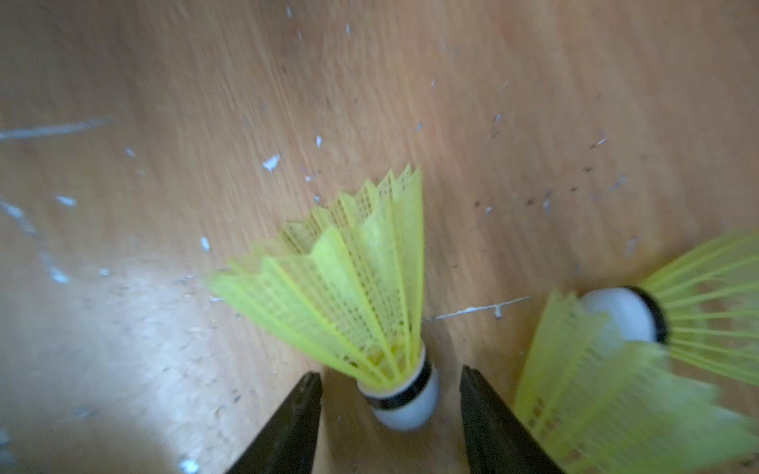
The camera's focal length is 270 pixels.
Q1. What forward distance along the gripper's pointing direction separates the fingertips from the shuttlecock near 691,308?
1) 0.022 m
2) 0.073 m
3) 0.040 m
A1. 1) 0.022 m

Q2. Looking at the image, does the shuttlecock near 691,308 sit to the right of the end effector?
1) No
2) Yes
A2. 2) Yes

